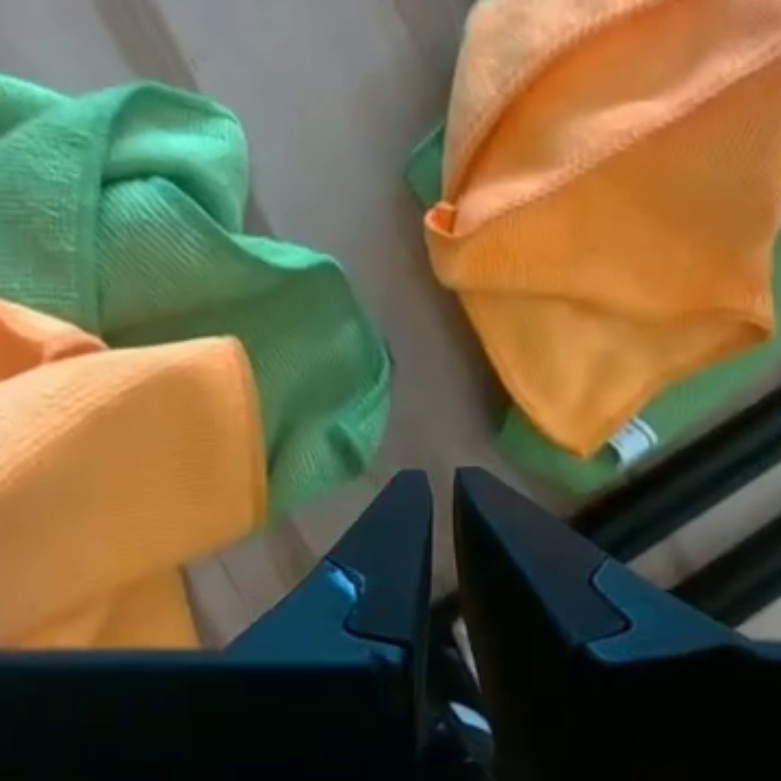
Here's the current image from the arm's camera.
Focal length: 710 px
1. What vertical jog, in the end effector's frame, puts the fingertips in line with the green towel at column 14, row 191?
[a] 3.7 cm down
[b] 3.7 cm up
[b]
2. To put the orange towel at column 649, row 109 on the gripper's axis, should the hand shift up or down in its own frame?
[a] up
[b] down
[a]
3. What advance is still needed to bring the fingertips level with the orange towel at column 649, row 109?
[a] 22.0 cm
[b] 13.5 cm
[b]
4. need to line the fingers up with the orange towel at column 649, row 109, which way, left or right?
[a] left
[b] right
[b]
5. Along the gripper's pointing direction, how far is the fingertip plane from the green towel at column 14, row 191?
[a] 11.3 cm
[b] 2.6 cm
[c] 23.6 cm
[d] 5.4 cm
[a]
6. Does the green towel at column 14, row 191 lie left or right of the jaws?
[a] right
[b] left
[b]
